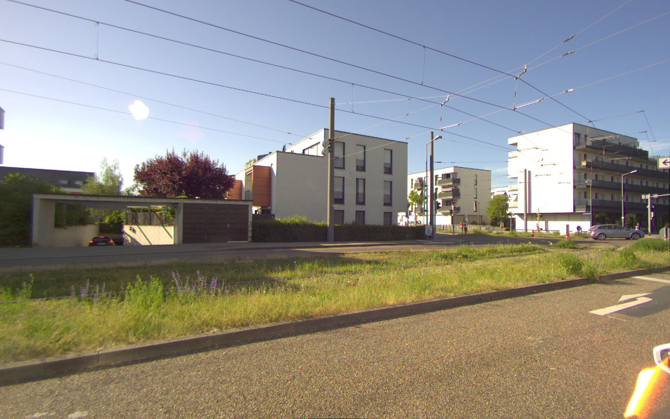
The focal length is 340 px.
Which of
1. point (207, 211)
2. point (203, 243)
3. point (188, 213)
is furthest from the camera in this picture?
point (207, 211)

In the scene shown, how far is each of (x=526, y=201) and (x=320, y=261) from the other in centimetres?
5728

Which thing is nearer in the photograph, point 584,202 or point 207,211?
point 207,211

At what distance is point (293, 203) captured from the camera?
27.6 meters

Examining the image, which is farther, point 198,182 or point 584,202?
point 584,202

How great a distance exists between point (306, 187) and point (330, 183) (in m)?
4.24

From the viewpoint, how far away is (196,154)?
28365mm

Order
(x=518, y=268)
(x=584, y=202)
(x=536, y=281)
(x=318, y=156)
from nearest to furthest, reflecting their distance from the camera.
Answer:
(x=536, y=281)
(x=518, y=268)
(x=318, y=156)
(x=584, y=202)

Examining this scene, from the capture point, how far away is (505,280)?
23.4 feet

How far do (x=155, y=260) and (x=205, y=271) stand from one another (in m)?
3.46

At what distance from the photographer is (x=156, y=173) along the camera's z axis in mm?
27191

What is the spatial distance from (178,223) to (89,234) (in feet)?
55.9

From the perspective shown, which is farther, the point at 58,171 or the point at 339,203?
the point at 58,171

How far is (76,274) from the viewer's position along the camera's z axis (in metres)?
8.61

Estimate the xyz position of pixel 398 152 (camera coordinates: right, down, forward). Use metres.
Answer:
(5.94, -5.62, 33.59)

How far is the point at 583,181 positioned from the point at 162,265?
63.2 metres

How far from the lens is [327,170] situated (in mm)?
24585

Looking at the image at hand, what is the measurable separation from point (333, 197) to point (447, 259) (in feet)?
59.0

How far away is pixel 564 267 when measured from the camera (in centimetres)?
852

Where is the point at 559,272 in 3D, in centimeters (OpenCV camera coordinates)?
(526, 138, 814)

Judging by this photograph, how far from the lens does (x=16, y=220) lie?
17469 mm

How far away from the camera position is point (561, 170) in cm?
5390

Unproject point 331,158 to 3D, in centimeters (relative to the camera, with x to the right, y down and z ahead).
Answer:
(-43, -370, 2463)
